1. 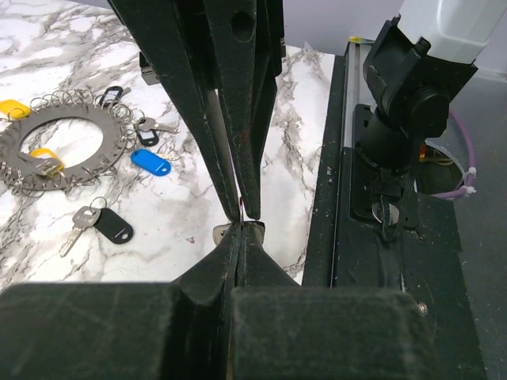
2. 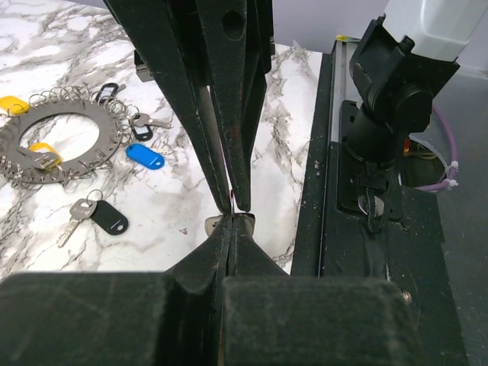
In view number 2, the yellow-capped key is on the left.
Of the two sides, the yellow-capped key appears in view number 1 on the left.
